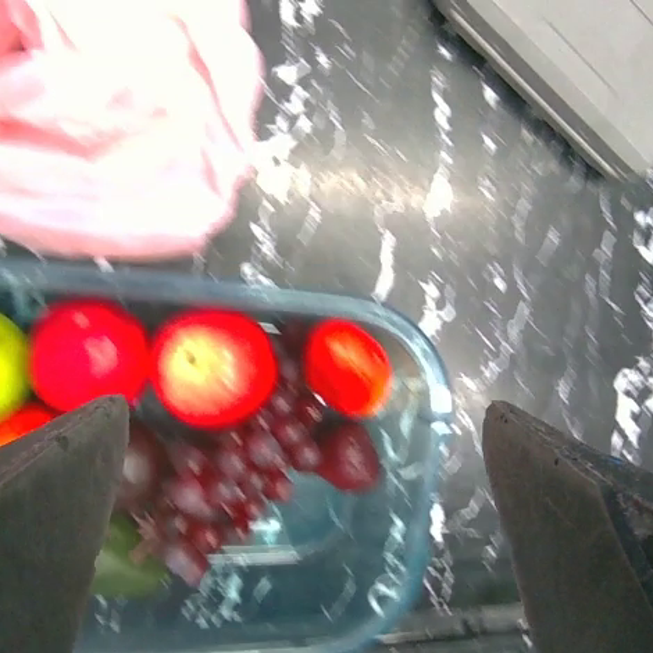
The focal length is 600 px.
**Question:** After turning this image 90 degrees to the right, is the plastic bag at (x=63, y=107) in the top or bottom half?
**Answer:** Top.

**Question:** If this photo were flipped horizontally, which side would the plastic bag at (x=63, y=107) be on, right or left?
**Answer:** Right.

